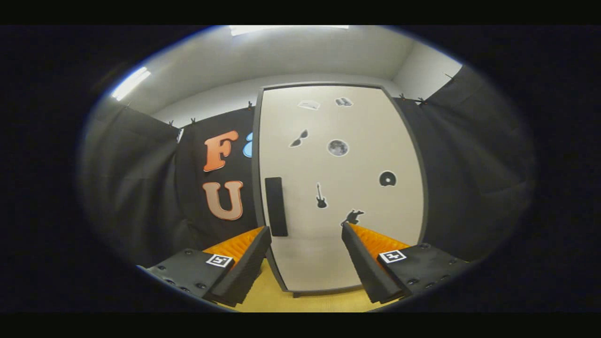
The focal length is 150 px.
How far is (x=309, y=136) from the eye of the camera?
312mm

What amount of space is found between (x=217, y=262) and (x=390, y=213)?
326 mm

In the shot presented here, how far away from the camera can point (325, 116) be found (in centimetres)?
31.8

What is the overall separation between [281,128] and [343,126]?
5.28 inches

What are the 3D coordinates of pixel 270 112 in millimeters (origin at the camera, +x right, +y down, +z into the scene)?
(-76, -166, 323)

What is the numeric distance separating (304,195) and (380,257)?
22.7 cm

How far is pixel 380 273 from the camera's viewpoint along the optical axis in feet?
0.198

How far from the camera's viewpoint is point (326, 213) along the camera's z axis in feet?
0.953

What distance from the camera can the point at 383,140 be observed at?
30.7 cm

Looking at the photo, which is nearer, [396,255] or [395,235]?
[396,255]

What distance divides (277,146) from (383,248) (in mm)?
280

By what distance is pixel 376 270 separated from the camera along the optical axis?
0.212ft

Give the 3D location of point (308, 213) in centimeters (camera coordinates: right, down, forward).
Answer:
(1.0, 8.5, 29.2)

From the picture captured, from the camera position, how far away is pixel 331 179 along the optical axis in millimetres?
299

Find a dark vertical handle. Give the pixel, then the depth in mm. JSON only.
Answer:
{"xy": [276, 206], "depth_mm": 283}

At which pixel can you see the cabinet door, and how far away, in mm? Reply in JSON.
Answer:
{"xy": [340, 187], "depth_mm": 296}

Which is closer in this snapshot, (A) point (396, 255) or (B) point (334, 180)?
(A) point (396, 255)

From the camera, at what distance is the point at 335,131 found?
1.025 ft
